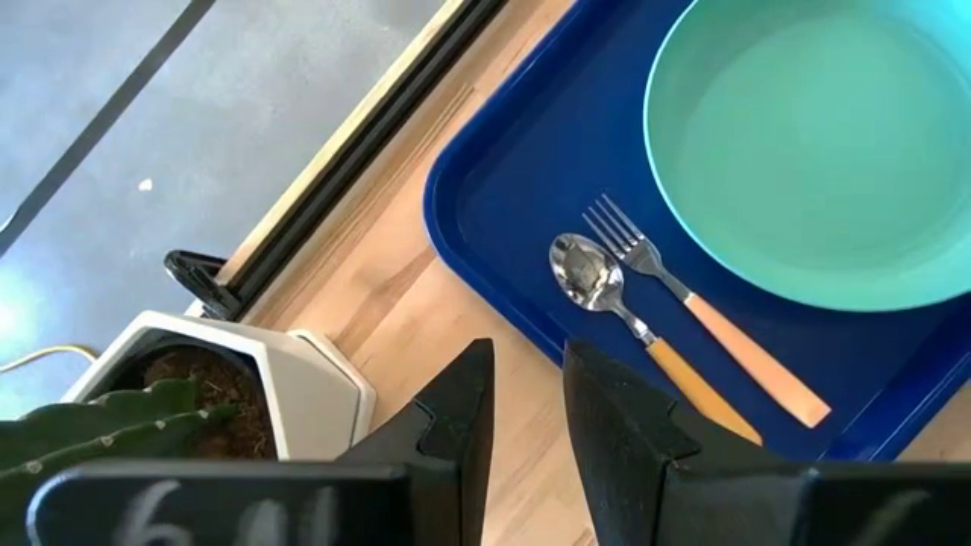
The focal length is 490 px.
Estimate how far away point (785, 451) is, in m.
0.319
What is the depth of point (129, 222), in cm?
148.9
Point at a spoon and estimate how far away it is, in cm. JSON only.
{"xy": [587, 273], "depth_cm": 35.7}
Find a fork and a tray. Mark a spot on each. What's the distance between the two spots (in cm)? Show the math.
Fork: pixel (631, 247), depth ≈ 35.6 cm
Tray: pixel (548, 150), depth ≈ 37.8 cm
Gap in the image plane ≈ 9.5 cm
Depth gap = 37.8 − 35.6 = 2.2 cm
Straight-line distance = √(gap in the image plane² + depth gap²) = √(9.5² + 2.2²) = 9.8 cm
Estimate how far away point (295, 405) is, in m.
0.261
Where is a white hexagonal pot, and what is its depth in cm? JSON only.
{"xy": [319, 395], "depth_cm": 29.3}
